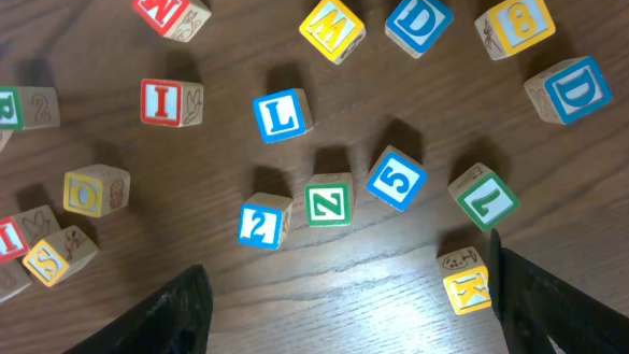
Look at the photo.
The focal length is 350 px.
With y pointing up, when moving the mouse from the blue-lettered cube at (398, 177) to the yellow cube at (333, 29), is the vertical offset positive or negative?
positive
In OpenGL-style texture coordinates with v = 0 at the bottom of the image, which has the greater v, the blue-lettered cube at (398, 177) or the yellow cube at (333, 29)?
the yellow cube
